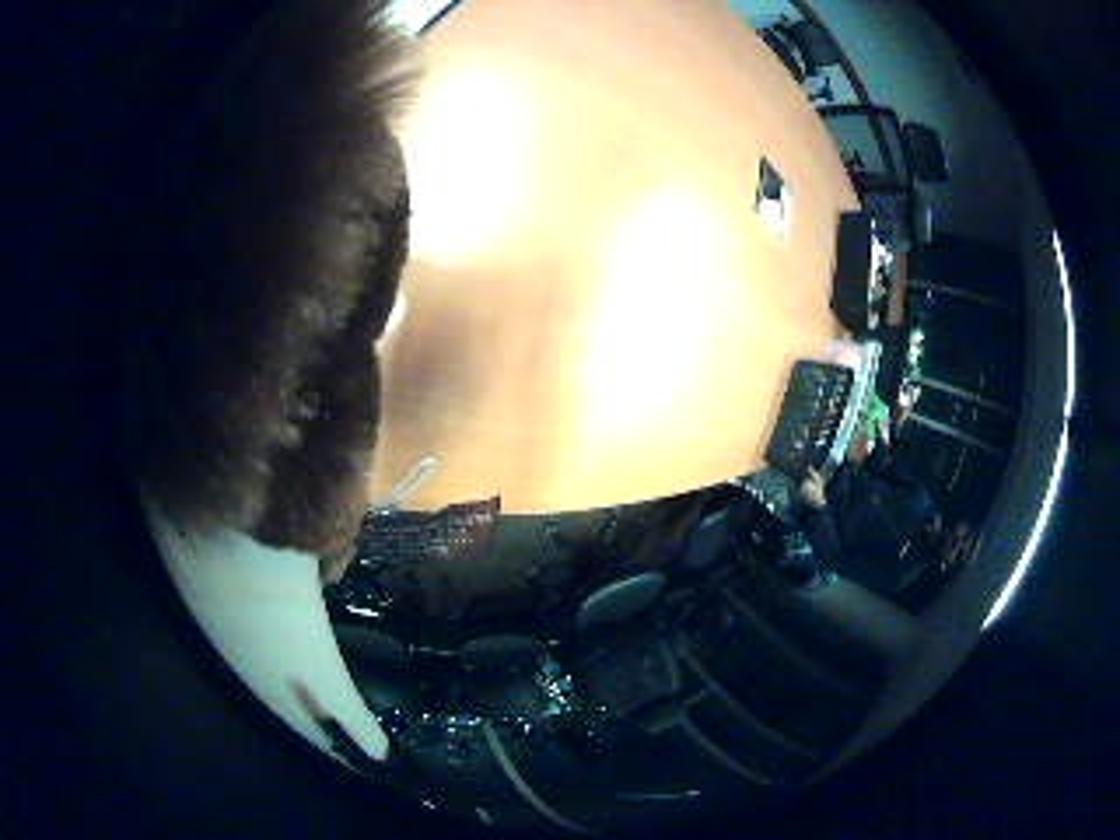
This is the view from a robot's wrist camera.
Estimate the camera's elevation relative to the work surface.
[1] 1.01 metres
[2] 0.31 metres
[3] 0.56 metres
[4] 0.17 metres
[2]
